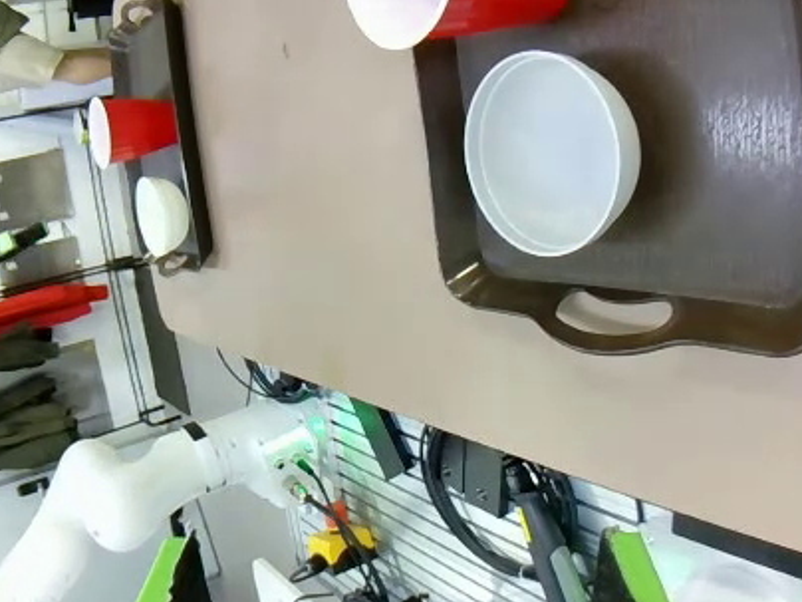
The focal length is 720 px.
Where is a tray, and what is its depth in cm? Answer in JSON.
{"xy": [687, 10], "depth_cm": 33.1}
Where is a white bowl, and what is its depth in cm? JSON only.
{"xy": [550, 130], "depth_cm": 41.7}
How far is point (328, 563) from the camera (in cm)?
107.2
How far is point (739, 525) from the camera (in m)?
0.393
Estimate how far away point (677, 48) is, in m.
0.344
